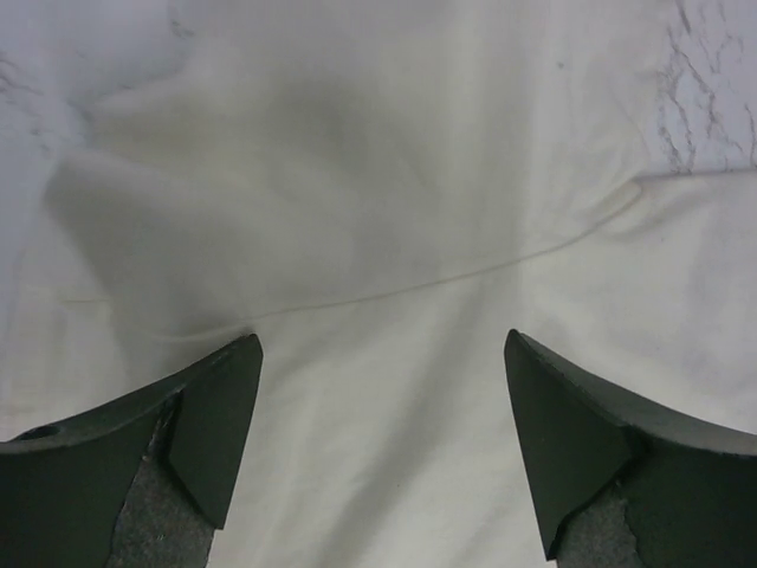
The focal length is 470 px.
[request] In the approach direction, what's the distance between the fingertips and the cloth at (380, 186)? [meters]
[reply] 0.048
